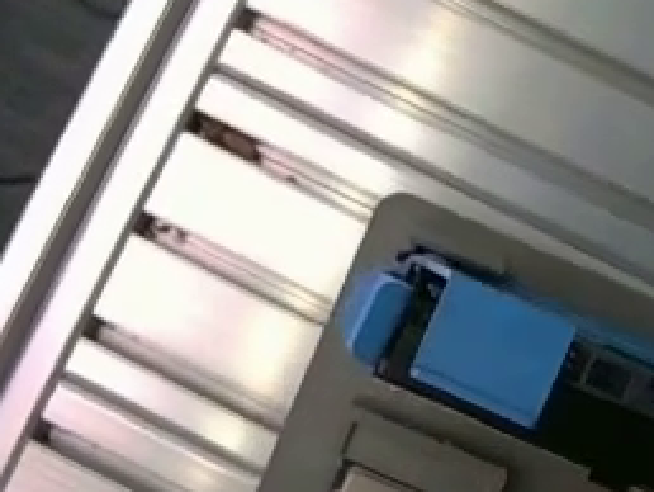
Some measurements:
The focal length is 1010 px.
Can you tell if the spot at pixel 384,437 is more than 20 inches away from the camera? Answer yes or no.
no
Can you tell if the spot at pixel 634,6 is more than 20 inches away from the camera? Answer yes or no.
no
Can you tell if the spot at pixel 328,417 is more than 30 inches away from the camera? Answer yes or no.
no
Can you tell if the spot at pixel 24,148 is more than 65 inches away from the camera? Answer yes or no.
no
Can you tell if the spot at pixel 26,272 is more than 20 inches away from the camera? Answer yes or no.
no
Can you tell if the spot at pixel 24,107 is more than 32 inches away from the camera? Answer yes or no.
yes
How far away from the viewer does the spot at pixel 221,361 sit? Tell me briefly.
Its depth is about 14.2 inches.
